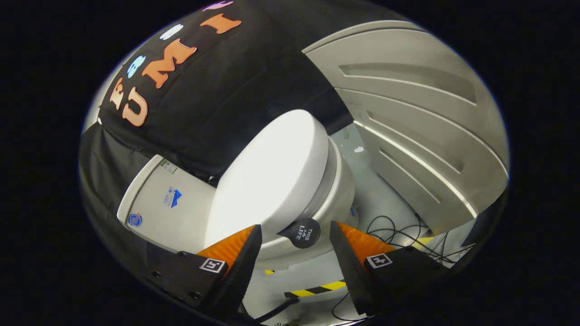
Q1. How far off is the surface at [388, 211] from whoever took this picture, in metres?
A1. Approximately 0.377 metres

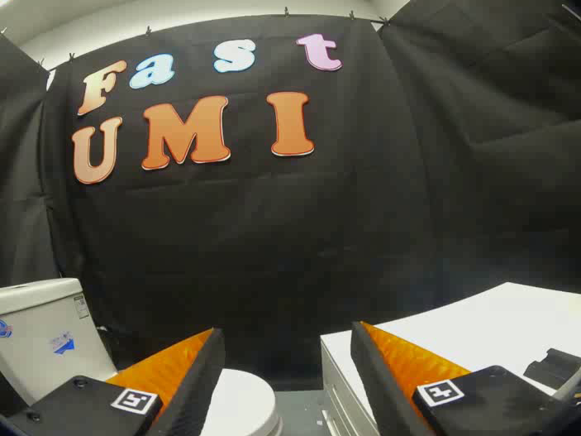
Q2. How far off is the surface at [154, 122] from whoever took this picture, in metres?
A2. Approximately 1.091 metres

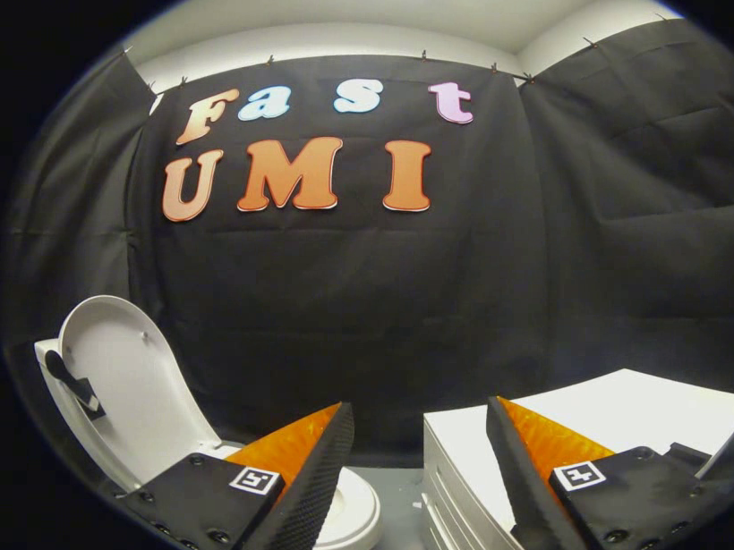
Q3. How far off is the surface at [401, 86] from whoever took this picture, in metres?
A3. Approximately 1.061 metres

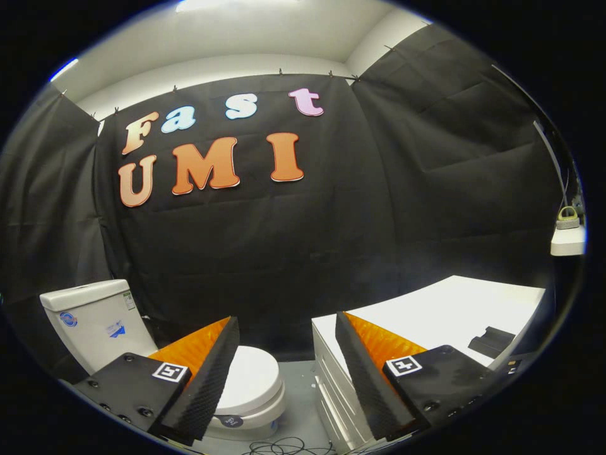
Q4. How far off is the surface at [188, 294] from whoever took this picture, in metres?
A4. Approximately 1.100 metres

